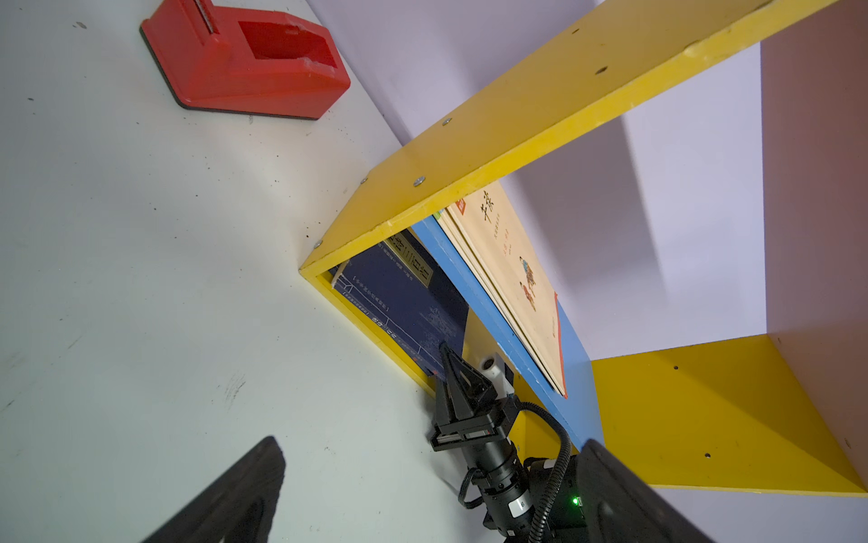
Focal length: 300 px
Which way, left or right, should the cream book @ 480,223 be dragged across the image to reach the red tape dispenser? Answer: Left
In the picture, does the navy book @ 393,281 sit to the left or to the right of the jaws of the gripper? Answer: Left
Benchmarked against the navy book @ 393,281, is the red tape dispenser farther or closer from the viewer's standpoint? Answer: Closer
